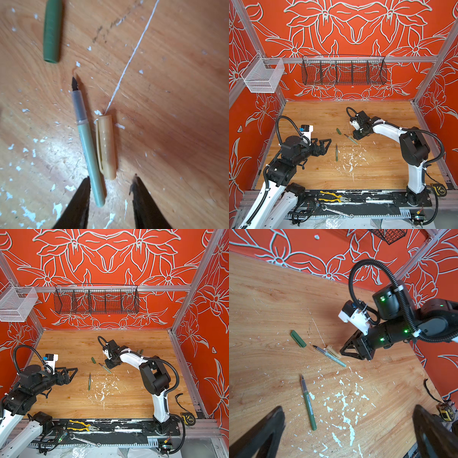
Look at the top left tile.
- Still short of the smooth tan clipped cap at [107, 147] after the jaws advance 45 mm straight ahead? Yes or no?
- No.
